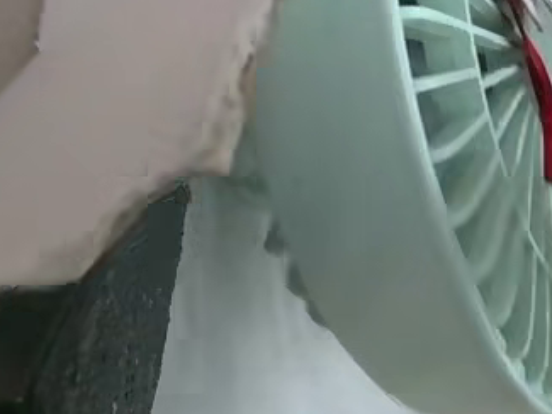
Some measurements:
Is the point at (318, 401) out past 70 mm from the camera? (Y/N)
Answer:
Y
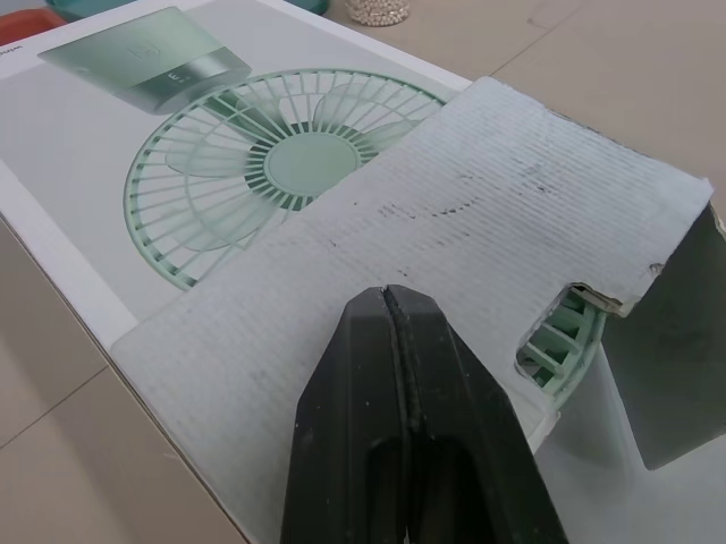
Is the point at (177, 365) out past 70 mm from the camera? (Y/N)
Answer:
Y
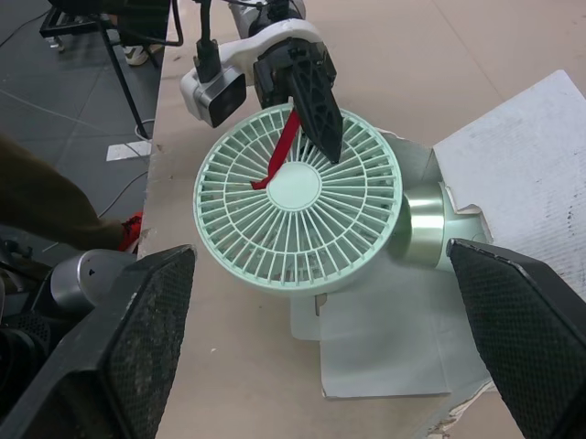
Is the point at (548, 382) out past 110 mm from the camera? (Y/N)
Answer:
N
